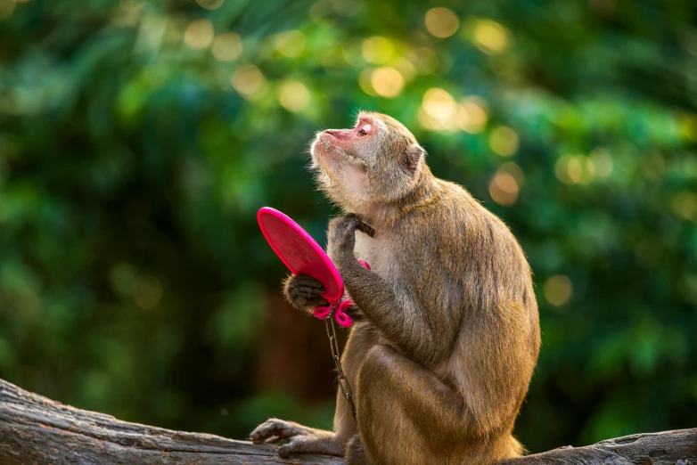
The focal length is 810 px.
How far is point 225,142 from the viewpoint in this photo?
797 cm

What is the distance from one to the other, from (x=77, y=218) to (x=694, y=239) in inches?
267

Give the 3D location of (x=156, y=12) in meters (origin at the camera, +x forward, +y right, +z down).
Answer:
(9.15, -2.16, -2.49)

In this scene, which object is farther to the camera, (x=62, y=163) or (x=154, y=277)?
(x=154, y=277)

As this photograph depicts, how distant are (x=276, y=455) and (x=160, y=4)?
6.10 m

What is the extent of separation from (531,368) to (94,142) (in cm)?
614

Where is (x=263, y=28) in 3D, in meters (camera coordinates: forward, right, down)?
(8.90, -0.93, -2.23)

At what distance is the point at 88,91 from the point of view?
8.75 metres

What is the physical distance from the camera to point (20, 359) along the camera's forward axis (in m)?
10.6

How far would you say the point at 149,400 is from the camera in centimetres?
1178

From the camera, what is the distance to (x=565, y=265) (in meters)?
8.38

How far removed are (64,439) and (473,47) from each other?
662cm

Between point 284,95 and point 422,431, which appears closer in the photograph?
point 422,431

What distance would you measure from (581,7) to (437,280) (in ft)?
23.5

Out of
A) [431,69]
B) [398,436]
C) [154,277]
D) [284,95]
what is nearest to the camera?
[398,436]

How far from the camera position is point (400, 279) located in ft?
15.4

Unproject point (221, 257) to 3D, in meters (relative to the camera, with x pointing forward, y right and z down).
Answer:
(8.95, -1.40, 0.28)

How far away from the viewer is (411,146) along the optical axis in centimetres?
497

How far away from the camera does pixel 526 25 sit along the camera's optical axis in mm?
10227

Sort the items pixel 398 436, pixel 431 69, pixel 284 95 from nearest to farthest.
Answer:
pixel 398 436 → pixel 284 95 → pixel 431 69

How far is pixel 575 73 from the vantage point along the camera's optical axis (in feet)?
33.2

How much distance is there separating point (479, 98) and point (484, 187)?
2.97ft

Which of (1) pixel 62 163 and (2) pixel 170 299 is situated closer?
(1) pixel 62 163
